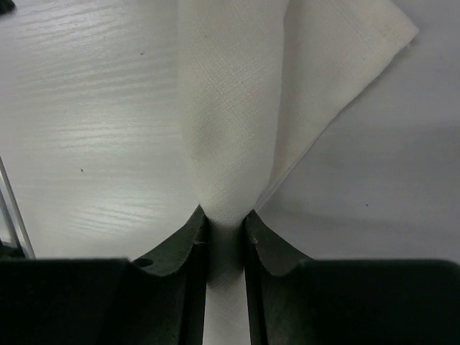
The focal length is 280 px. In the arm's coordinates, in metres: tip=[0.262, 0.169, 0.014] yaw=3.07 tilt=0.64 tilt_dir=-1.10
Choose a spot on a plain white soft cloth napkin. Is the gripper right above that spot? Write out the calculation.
Plain white soft cloth napkin: at (270, 68)
Going straight down, the gripper lands at: (231, 205)
Error right in the image ≈ 0.023 m
Error up in the image ≈ 0.071 m
Image right, in the arm's axes = (cos(yaw), sin(yaw)) = (cos(3.07), sin(3.07)) = (-0.997, 0.072)
Image up, in the arm's axes = (-sin(yaw), cos(yaw)) = (-0.072, -0.997)
Move = error right · image right + error up · image up = 0.023 · (-0.997, 0.072) + 0.071 · (-0.072, -0.997) = (-0.028, -0.069) m
New position = tip + move = (0.262, 0.169) + (-0.028, -0.069) = (0.234, 0.100) m
Length of the move = √((-0.028)² + (-0.069)²) = 0.074 m
Lined up (within 0.02 m)? 0.074 ≥ 0.02, so no
